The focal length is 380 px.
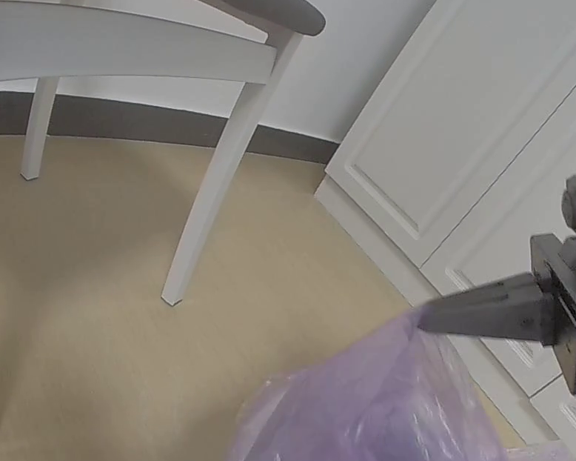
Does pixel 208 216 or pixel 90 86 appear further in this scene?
pixel 90 86

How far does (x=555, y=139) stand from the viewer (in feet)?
2.21

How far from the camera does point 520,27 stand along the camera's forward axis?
0.72 meters

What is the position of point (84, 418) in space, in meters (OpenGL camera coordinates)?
(-0.238, -0.199, -0.378)

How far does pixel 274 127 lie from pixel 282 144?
0.08 meters

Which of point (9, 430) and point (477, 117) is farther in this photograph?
point (477, 117)

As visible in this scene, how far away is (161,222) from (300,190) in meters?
0.51

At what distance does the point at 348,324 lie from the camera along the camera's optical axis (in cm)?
74.1

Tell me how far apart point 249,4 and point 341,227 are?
0.85 meters

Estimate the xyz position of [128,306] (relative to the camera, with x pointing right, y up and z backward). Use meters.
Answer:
(-0.234, -0.102, -0.538)

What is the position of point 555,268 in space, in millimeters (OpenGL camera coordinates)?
(132, -14, -163)

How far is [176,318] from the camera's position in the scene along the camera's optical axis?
56.1 centimetres

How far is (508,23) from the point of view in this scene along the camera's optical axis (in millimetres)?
736

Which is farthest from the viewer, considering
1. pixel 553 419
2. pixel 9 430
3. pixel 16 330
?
pixel 553 419

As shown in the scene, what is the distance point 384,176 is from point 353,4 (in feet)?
1.63

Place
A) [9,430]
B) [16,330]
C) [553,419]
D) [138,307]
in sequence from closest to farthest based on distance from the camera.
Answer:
[9,430] → [16,330] → [138,307] → [553,419]

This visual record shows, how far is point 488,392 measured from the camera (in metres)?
0.77

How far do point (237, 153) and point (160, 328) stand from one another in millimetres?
268

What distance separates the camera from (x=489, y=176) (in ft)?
2.54

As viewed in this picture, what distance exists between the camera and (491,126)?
0.77m

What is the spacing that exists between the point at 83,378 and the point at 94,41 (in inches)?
14.85

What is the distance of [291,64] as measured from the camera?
1.05 m

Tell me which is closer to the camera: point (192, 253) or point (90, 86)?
point (192, 253)
